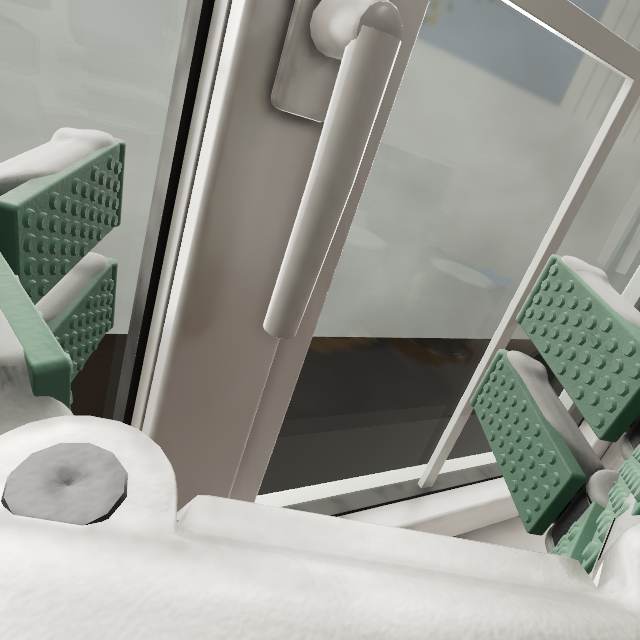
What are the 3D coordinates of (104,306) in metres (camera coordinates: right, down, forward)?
(-0.054, -0.003, 0.126)

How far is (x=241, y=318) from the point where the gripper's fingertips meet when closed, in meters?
0.137

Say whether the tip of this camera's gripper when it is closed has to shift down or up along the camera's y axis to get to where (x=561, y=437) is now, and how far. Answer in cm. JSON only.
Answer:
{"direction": "down", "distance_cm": 3.2}

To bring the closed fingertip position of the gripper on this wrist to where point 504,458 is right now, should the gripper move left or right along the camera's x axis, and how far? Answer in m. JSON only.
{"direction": "right", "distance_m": 0.046}

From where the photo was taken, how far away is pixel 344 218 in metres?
0.287

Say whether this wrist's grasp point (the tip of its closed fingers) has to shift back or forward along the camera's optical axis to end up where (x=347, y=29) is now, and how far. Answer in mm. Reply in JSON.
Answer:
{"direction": "forward", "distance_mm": 41}

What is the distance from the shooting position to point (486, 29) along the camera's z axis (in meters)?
2.237

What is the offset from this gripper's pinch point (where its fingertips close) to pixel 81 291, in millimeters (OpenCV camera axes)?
(-54, 0, -17)

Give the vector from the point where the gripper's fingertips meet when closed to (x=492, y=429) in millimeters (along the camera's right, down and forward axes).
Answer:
(46, 35, 8)

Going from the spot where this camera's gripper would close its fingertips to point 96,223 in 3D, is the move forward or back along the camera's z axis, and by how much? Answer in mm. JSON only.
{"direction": "back", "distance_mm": 22}

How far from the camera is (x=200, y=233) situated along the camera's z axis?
226 mm

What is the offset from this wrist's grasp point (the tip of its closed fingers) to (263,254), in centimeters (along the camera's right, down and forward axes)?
(-2.9, -2.6, 11.8)

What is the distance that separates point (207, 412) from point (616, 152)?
11.833 ft

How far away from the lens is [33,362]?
48 millimetres

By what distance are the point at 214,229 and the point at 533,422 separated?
159mm

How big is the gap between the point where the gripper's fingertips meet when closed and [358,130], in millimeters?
80

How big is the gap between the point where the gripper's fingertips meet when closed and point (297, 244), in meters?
0.074

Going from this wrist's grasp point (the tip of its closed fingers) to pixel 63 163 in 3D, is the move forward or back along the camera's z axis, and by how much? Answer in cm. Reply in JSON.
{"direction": "back", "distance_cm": 3.9}

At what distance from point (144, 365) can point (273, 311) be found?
0.364ft

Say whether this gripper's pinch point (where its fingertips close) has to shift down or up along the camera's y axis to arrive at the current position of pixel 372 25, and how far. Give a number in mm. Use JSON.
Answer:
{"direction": "up", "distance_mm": 92}
